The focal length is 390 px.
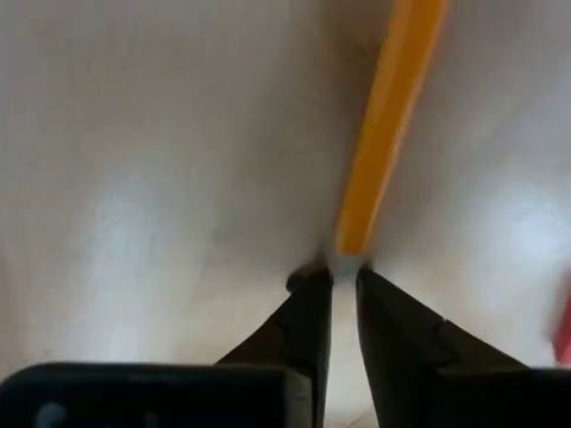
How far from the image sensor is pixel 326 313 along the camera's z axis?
0.266 ft

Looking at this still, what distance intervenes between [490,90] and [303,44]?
0.034 metres

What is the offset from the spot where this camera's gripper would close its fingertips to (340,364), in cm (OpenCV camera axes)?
(0.4, 2.6, 0.8)

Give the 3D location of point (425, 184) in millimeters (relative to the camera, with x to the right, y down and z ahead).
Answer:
(29, -6, 80)

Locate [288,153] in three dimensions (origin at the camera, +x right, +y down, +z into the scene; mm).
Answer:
(1, -11, 73)

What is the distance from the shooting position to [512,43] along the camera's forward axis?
6.2cm

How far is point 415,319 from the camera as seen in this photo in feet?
0.234

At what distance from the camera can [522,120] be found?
0.230 feet

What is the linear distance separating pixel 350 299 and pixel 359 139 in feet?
0.155

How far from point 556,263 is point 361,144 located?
0.211 ft

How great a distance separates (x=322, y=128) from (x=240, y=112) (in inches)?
0.59

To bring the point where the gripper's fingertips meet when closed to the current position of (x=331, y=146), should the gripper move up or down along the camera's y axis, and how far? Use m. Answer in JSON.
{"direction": "up", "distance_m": 0.033}

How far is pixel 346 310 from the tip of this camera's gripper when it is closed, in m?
0.009

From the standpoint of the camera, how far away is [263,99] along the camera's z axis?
0.216ft

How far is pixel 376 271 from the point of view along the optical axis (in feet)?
0.320

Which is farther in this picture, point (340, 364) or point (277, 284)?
point (340, 364)

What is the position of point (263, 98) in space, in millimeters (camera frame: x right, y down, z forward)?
(-4, -20, 66)

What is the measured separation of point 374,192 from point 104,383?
59 millimetres

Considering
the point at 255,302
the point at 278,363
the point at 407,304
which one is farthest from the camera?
the point at 255,302

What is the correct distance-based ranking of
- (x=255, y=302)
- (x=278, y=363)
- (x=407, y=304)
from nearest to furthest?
1. (x=278, y=363)
2. (x=407, y=304)
3. (x=255, y=302)

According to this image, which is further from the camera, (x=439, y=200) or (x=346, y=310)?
(x=346, y=310)

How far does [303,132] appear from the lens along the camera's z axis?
7.0cm

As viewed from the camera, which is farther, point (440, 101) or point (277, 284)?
point (277, 284)

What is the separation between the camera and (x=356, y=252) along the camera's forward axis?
9.1cm

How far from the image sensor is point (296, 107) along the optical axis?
67 millimetres

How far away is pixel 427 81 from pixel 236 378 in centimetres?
5.7

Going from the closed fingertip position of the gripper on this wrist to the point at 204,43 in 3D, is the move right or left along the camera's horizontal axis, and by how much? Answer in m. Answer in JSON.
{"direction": "left", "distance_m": 0.026}
